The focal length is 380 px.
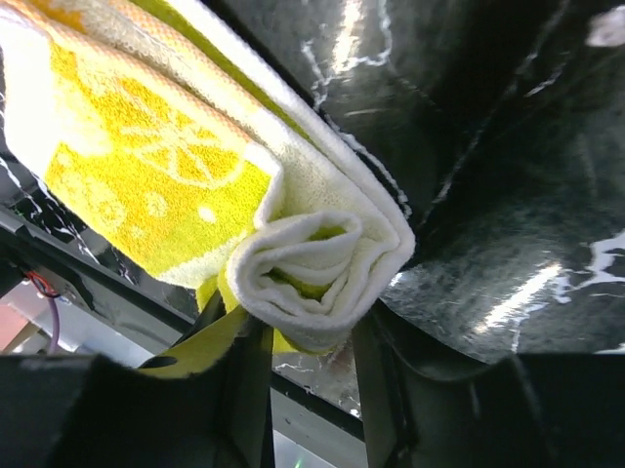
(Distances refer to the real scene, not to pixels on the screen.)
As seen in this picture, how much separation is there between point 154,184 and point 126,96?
3.2 cm

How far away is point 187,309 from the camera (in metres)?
0.271

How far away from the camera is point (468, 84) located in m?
0.082

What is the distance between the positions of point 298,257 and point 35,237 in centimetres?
32.9

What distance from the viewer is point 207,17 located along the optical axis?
0.311ft

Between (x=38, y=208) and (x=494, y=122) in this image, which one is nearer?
(x=494, y=122)

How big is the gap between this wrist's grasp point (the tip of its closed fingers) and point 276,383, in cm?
18.4

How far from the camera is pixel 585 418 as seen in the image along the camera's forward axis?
0.100 ft

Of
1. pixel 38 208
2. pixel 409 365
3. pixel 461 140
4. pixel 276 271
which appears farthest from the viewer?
pixel 38 208

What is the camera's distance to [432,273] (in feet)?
0.420

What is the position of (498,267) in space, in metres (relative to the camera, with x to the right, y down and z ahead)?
(0.054, 0.009, 0.113)

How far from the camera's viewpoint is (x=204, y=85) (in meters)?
0.105

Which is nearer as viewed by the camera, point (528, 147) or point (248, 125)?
point (528, 147)

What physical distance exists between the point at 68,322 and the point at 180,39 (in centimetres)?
58.5

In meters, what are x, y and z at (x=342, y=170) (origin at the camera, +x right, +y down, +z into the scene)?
(0.007, -0.019, 0.107)

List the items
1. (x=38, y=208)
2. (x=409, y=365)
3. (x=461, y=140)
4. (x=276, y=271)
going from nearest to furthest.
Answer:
(x=409, y=365) < (x=461, y=140) < (x=276, y=271) < (x=38, y=208)

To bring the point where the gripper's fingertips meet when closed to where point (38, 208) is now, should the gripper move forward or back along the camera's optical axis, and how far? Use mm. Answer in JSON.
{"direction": "forward", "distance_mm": 125}

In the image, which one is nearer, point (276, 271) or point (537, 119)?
point (537, 119)

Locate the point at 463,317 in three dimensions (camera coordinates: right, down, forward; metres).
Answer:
(0.053, 0.028, 0.136)

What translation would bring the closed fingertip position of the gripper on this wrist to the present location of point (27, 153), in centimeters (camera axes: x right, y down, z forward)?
(-11.4, -5.3, 0.2)

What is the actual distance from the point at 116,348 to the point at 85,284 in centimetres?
19.8

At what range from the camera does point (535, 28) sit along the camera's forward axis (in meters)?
0.070

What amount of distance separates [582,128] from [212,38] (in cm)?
8.9

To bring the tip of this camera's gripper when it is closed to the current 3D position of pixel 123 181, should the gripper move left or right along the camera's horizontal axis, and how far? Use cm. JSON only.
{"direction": "left", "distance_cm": 7.0}

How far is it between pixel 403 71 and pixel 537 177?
1.57 inches

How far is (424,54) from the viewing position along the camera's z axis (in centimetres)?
8.2

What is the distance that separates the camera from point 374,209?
0.108 meters
